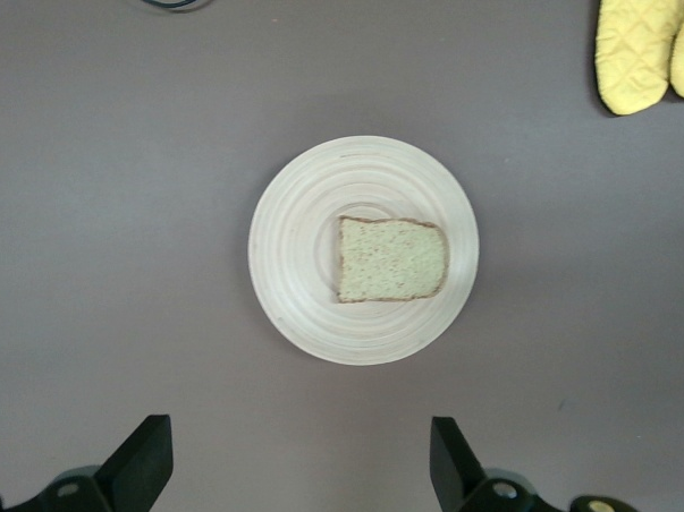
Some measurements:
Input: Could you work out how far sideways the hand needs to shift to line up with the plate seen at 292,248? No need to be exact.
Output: Left 4 centimetres.
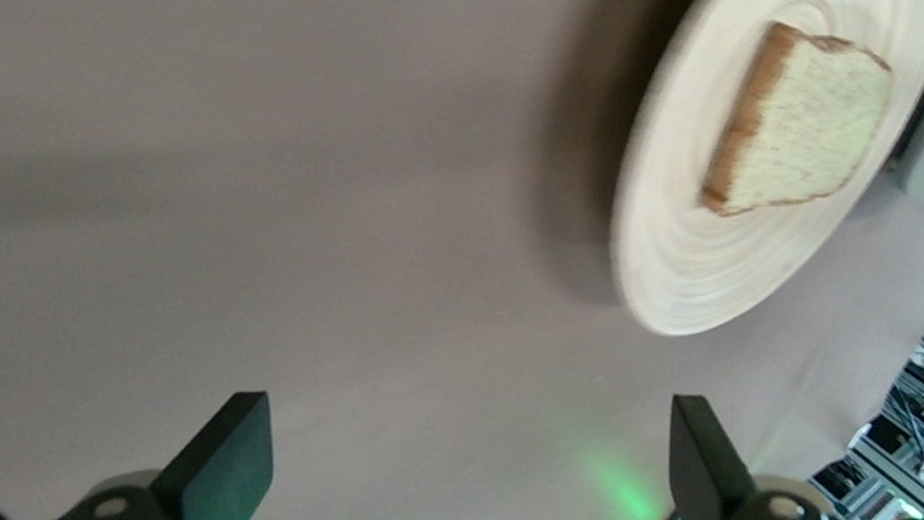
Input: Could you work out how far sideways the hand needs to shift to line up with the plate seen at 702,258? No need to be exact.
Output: Right 12 centimetres.
